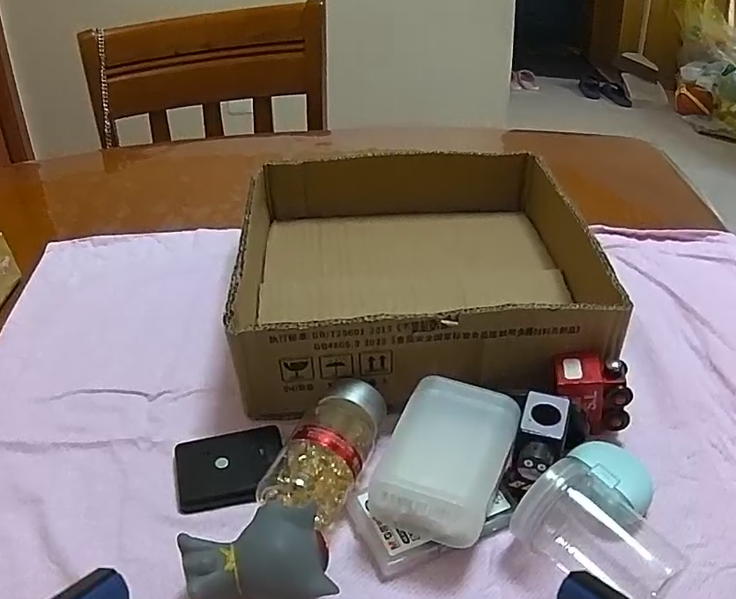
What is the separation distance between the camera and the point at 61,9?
6.388ft

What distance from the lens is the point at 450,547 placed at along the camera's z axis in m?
0.336

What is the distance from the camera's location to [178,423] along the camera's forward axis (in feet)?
1.357

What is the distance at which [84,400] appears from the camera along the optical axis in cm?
43.1

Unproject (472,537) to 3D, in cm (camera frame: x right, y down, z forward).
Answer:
(5.3, 11.9, 31.3)

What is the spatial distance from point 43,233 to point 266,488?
1.491 ft

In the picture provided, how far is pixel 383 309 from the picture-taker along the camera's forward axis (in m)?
0.481

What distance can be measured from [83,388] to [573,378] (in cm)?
33.5

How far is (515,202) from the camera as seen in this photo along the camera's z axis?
0.607 meters

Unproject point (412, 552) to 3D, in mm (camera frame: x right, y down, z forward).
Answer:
(24, 131, 325)

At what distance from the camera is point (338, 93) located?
223.3 cm

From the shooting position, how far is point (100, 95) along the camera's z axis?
3.088 ft

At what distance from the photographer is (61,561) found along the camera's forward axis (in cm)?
32.5

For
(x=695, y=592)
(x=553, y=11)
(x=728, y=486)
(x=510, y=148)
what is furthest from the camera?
(x=553, y=11)

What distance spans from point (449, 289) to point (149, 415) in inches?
9.43

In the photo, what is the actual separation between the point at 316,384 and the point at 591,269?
210 mm

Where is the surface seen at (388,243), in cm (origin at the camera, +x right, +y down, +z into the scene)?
(1.7, -4.8, 56.2)

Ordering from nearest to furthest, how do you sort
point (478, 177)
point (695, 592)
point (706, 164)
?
point (695, 592)
point (478, 177)
point (706, 164)

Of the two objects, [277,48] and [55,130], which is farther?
[55,130]

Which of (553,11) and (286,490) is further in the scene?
(553,11)

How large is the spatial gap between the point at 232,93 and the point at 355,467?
2.623 feet

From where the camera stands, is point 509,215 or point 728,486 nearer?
point 728,486

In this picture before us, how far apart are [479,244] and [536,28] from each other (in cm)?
379.3
